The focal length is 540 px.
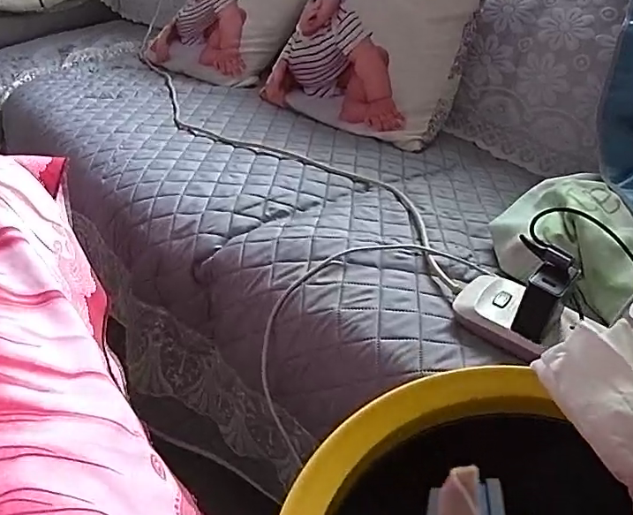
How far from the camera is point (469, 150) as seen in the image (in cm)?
92.4

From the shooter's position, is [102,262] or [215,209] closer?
[215,209]

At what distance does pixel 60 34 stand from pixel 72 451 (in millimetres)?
1832

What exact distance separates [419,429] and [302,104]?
804 mm

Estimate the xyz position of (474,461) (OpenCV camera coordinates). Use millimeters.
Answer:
(88, 115, 282)

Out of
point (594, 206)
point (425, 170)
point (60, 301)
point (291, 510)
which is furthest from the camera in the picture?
point (425, 170)

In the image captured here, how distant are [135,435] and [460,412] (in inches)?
7.34

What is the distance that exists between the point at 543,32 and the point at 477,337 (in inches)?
25.84

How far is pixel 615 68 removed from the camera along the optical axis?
67.2cm

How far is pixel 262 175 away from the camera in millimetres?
725

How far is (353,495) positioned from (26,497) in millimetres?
153

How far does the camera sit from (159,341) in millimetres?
639

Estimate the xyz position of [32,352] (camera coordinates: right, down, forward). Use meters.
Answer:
(-0.170, 0.045, 0.286)

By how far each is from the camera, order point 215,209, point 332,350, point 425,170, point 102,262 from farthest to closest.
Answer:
point 425,170 → point 102,262 → point 215,209 → point 332,350

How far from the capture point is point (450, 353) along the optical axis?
0.448 metres

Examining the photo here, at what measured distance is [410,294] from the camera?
515 millimetres

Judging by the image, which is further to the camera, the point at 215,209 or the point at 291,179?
the point at 291,179

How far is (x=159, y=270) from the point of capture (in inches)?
24.30

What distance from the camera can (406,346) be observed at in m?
0.454

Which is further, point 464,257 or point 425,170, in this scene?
point 425,170

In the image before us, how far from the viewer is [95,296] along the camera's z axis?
1.592 ft

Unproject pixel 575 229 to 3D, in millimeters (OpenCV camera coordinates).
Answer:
(267, -37, 524)

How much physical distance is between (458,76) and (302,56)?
11.38 inches
